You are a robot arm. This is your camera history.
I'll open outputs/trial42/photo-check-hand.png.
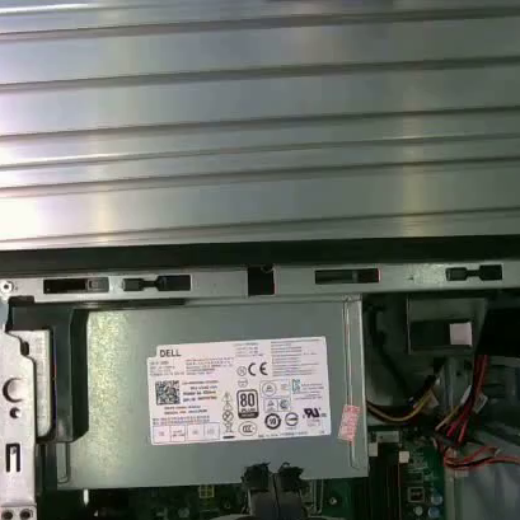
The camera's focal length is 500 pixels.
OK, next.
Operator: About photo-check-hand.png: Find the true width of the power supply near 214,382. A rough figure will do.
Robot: 76 mm.
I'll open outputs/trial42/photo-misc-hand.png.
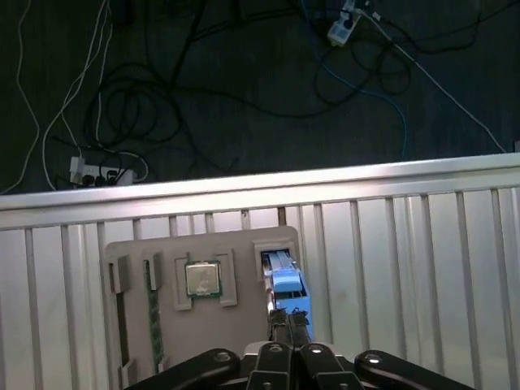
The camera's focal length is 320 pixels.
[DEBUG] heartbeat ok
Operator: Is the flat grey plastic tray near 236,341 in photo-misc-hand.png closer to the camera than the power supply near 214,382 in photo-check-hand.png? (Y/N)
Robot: N.
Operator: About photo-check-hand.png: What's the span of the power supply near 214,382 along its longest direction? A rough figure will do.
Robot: 118 mm.
